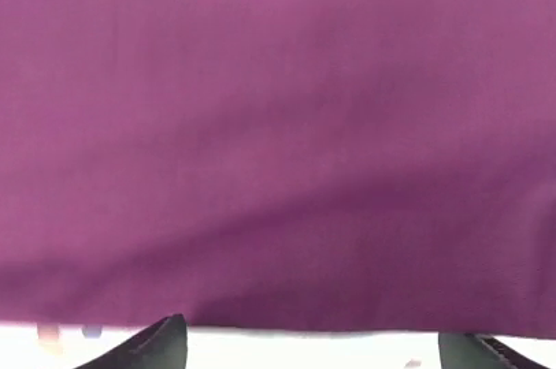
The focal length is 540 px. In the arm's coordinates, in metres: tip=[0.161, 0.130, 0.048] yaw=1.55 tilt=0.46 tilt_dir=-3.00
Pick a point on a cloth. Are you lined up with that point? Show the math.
Cloth: at (356, 130)
Spot straight below the gripper: (319, 291)
Offset right in the picture ≈ 0.010 m
Offset up in the picture ≈ 0.049 m
Picture right, in the arm's axes = (cos(yaw), sin(yaw)) = (cos(1.55), sin(1.55)) = (0.021, 1.000)
Picture up, in the arm's axes = (-sin(yaw), cos(yaw)) = (-1.000, 0.021)
Move = offset right · picture right + offset up · picture up = 0.010 · (0.021, 1.000) + 0.049 · (-1.000, 0.021) = (-0.049, 0.011) m
Target = tip + move = (0.161, 0.130) + (-0.049, 0.011) = (0.112, 0.141) m
Length of the move = √((-0.049)² + 0.011²) = 0.050 m
Lined up (within 0.02 m)? 0.050 ≥ 0.02, so no
